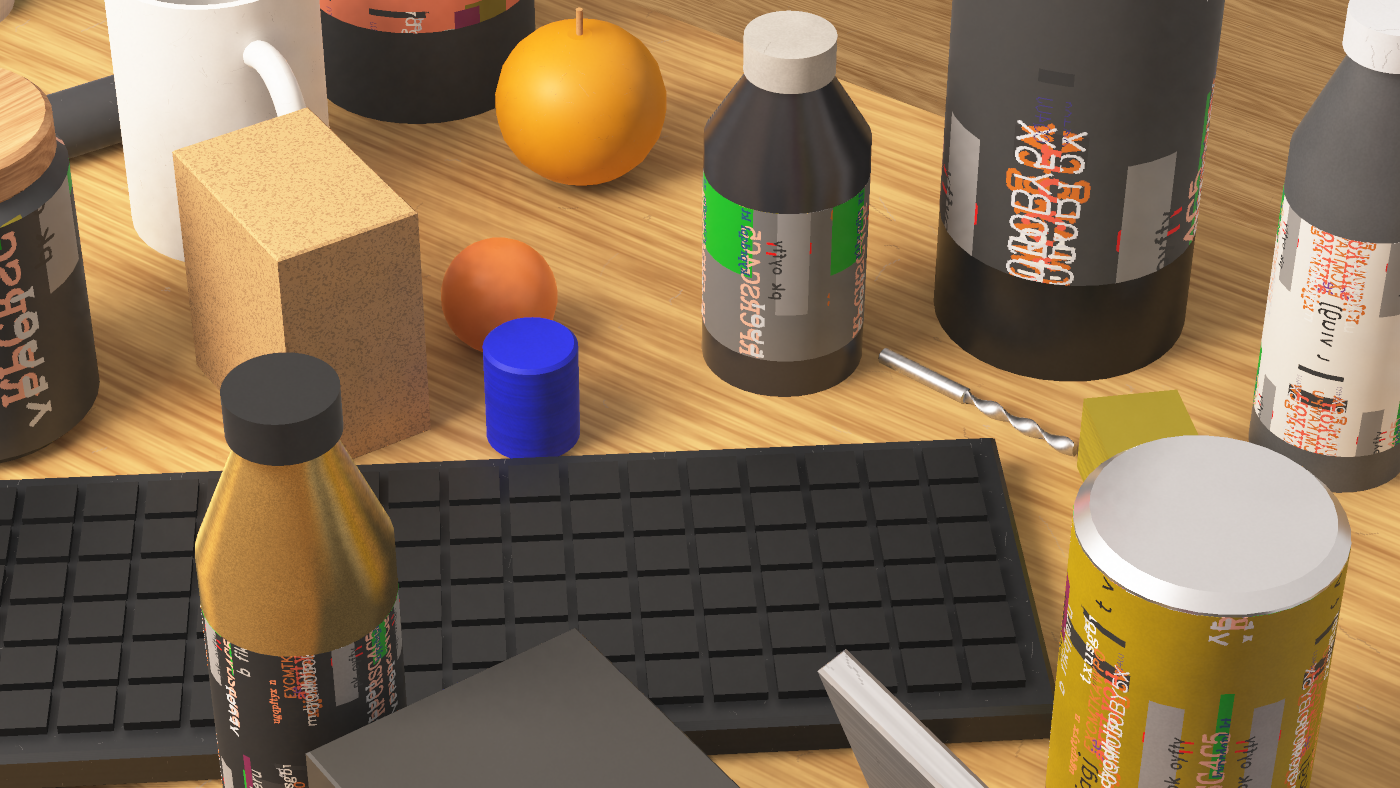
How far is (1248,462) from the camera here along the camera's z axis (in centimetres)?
85.0

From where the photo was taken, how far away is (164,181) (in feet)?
3.593

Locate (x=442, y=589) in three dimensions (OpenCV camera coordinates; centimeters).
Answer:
(-7.9, 6.0, 95.2)

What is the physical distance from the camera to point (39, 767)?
89.6cm

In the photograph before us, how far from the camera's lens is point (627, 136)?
112.5 centimetres

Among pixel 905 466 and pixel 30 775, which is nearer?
pixel 30 775

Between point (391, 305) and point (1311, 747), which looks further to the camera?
point (391, 305)

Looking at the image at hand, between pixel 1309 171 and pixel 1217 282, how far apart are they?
0.511 feet

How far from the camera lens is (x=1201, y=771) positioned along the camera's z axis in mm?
841

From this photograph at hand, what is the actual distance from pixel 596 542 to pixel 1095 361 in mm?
197

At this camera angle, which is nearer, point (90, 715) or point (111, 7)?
point (90, 715)

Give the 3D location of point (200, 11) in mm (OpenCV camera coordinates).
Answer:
(-168, -128, 1048)

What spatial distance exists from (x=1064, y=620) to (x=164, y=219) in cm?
40.3

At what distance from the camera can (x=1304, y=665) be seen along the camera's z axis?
0.829 m

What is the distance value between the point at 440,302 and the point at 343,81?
13.4 cm

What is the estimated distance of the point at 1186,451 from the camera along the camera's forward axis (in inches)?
33.62

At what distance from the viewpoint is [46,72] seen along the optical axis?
1215 millimetres
